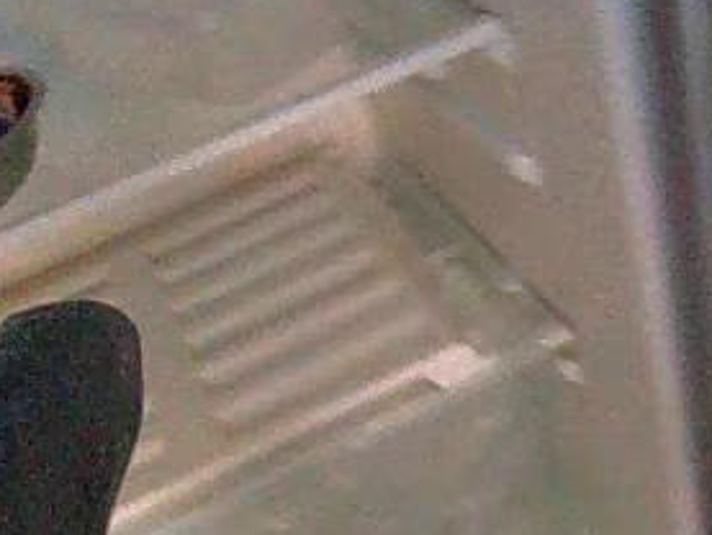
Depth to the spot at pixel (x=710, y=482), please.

roughly 494 mm

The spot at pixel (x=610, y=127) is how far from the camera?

roughly 393 mm

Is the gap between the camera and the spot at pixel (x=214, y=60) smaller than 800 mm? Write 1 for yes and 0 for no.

1

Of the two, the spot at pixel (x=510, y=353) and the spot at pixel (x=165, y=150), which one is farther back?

the spot at pixel (x=510, y=353)

